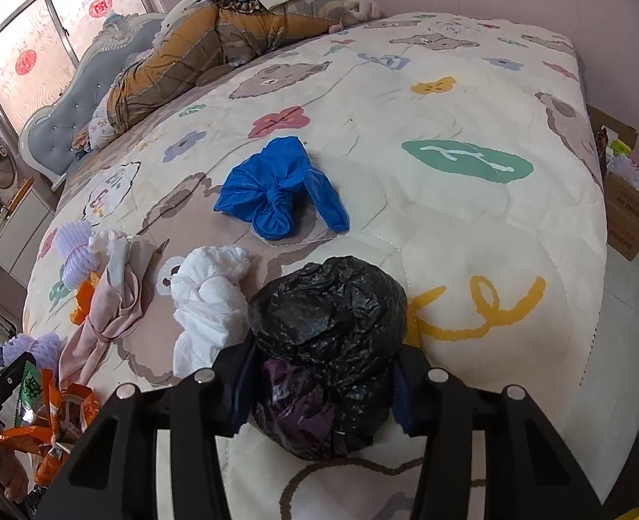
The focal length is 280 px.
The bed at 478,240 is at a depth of 140 mm.
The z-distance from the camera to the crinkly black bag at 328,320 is 91 mm.
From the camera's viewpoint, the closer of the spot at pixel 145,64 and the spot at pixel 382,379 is the spot at pixel 382,379.
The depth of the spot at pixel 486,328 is 111 mm.
